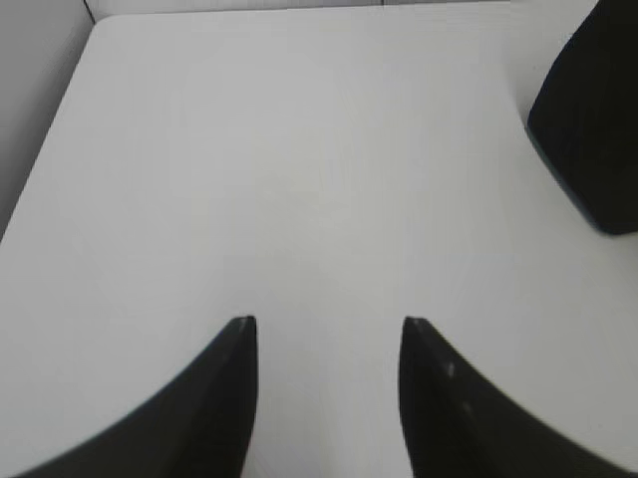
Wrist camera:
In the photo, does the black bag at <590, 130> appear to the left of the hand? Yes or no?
No
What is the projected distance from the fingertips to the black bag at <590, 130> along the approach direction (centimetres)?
26.8 cm
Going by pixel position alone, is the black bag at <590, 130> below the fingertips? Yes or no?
No
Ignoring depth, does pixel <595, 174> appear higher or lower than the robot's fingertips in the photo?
Higher
